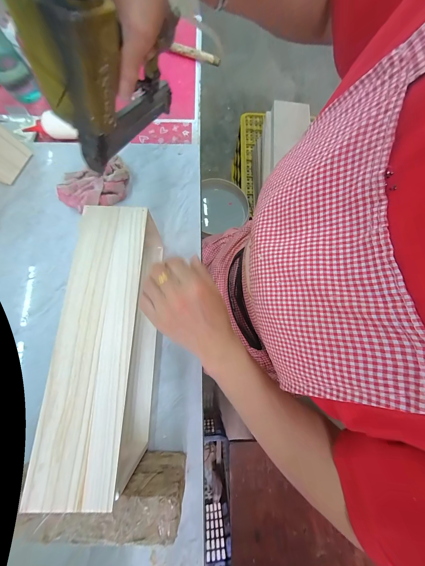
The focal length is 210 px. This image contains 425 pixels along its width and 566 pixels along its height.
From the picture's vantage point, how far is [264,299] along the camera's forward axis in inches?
7.46

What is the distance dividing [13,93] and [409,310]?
2.891 feet

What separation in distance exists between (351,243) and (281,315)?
7.5cm

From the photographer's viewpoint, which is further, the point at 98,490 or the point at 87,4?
the point at 98,490

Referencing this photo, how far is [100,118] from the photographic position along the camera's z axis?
0.207m

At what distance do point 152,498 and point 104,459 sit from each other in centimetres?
7.1

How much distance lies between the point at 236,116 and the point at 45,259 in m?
1.578

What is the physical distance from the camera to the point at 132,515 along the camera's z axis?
21.8 centimetres

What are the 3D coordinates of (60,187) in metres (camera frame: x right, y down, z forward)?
(-0.304, -0.191, 0.418)

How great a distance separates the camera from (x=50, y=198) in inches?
17.08

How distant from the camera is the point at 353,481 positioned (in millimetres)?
179

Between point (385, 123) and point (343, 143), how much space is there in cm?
2.4

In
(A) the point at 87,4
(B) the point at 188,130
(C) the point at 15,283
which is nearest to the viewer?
(A) the point at 87,4

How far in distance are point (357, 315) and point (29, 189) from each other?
605 millimetres

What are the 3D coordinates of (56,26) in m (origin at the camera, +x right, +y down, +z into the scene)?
(-0.109, -0.180, 0.146)

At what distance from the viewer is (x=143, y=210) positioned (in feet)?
0.954

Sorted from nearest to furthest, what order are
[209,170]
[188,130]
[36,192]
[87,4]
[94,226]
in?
[87,4] → [94,226] → [36,192] → [188,130] → [209,170]

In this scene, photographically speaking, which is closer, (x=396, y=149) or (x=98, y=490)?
(x=396, y=149)

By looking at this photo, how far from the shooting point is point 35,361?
352 mm

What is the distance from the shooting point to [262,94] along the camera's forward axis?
1677mm

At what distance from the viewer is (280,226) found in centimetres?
19.1

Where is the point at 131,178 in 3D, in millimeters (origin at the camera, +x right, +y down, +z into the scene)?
(-172, -222, 443)

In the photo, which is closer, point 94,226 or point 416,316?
point 416,316
